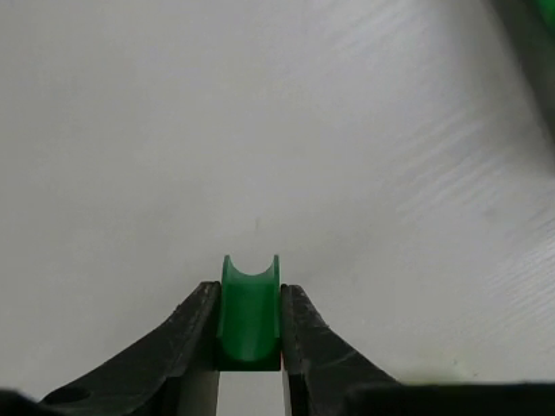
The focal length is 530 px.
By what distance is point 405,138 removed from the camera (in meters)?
0.220

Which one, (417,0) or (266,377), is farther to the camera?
(266,377)

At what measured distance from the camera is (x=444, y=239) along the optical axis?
223 mm

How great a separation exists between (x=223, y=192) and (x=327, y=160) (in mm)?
47

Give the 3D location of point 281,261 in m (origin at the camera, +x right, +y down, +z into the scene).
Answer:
(0.002, 0.023, 0.231)

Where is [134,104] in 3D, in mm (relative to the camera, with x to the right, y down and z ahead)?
(-62, -44, 230)

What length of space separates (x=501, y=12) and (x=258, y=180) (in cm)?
11.7

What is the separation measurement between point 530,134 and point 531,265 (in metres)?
0.054

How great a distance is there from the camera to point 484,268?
0.730ft

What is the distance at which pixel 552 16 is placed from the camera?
0.191 m

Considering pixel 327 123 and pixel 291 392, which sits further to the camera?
pixel 327 123

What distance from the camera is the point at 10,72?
9.18 inches

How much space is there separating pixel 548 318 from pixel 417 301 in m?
0.055

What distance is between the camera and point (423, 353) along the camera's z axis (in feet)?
0.750

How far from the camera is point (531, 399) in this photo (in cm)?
3.3

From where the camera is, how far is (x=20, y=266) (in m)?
0.243

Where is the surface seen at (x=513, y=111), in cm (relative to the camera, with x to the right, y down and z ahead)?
(9.5, -3.9, 21.5)

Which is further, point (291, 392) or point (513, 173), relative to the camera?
point (513, 173)

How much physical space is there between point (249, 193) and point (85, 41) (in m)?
0.096

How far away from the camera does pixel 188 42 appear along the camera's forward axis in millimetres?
224

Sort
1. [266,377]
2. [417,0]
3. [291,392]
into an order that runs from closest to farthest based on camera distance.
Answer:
1. [291,392]
2. [417,0]
3. [266,377]

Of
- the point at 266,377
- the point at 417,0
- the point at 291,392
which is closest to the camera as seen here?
the point at 291,392

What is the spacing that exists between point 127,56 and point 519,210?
176 millimetres
